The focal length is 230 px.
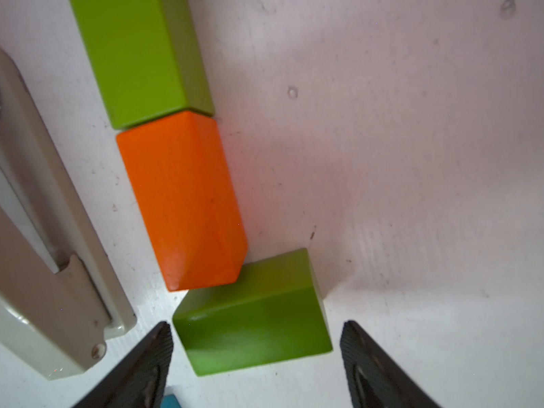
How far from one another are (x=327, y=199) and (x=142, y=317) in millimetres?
121

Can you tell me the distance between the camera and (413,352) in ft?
0.402

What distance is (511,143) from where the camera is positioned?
9.7cm

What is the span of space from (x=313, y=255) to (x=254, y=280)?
3.3 centimetres

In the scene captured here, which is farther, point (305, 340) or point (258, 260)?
point (258, 260)

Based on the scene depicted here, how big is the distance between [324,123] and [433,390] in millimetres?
143

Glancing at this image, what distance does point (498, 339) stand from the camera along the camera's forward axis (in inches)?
4.60

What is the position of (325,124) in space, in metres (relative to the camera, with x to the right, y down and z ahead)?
(0.023, -0.032, 0.099)

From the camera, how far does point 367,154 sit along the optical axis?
101mm

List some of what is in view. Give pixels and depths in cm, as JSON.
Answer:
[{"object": "stapler", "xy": [15, 230], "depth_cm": 8.9}]

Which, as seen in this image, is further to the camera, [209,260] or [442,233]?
[442,233]

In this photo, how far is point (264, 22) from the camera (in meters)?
0.091

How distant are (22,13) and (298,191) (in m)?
0.144

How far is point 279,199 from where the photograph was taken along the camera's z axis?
109 mm

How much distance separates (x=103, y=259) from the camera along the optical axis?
119 mm

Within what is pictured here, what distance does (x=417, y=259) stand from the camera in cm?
11.1

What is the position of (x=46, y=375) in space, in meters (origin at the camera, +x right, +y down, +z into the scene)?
(-0.107, 0.076, 0.103)

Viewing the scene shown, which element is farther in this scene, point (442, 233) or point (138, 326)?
point (138, 326)
